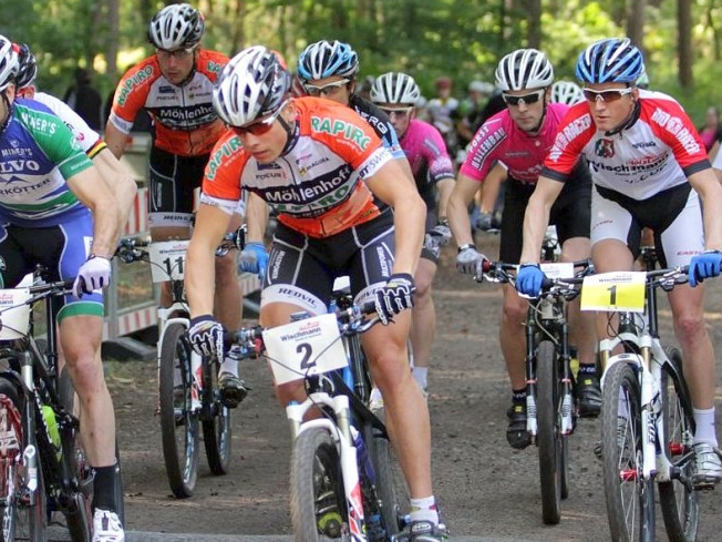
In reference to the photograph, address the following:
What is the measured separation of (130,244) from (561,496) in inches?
105

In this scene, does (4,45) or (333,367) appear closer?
(333,367)

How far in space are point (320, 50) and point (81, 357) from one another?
5.24 m

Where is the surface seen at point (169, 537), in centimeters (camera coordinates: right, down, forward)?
(-88, 123, 1400)

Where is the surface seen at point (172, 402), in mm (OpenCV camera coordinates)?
(-990, 691, 15860)

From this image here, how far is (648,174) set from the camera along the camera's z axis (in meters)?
15.0

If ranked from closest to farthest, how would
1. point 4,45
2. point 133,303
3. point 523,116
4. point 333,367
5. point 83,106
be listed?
point 333,367, point 4,45, point 523,116, point 133,303, point 83,106

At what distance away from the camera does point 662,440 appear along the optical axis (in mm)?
13232

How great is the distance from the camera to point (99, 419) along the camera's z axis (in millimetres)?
12571

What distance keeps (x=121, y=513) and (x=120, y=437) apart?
22.1 feet

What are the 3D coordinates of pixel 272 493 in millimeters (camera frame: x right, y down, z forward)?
(-476, 1204, 16360)

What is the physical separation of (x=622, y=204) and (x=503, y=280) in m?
0.72

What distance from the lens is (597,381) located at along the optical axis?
16.7m

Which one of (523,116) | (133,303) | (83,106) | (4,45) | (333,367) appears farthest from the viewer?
(83,106)

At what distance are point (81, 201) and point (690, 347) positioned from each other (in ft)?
10.9

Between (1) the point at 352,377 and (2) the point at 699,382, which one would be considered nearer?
(1) the point at 352,377

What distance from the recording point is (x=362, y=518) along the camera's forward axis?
1000cm

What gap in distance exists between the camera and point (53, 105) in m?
13.1

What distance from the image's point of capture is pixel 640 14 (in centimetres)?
7972

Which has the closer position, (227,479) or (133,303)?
(227,479)

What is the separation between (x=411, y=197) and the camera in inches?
438

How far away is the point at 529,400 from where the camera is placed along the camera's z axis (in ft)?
52.5

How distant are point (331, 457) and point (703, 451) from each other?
14.3ft
